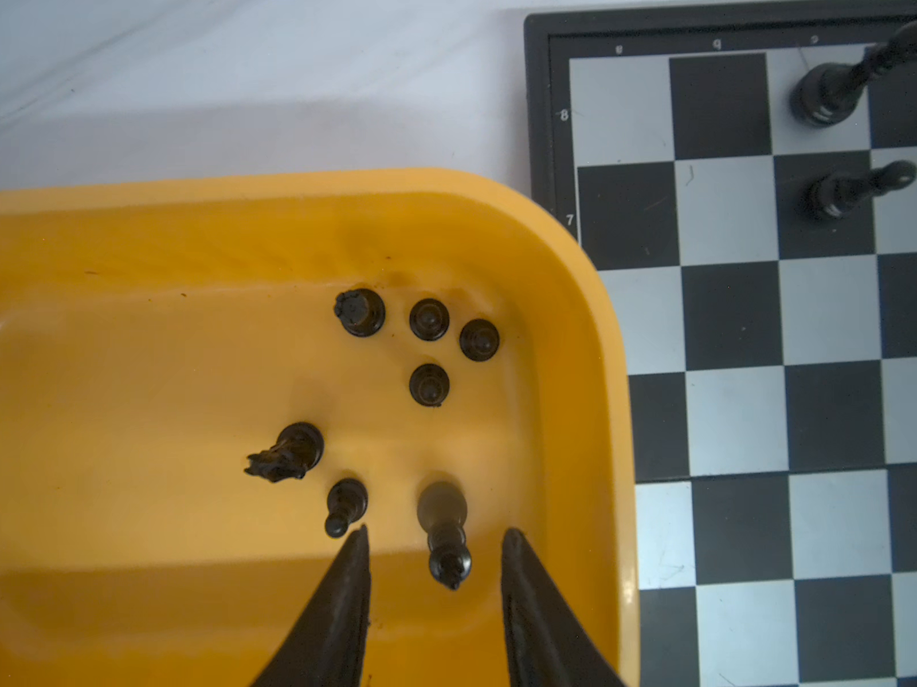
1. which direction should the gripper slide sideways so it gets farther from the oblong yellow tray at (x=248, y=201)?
Right.
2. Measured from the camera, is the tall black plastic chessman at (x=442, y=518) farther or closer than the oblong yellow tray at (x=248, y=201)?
Farther.
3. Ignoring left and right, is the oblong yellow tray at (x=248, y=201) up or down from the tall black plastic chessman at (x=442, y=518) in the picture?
Up.
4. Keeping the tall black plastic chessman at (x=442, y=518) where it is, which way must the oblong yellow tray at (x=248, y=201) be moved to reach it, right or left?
Right.
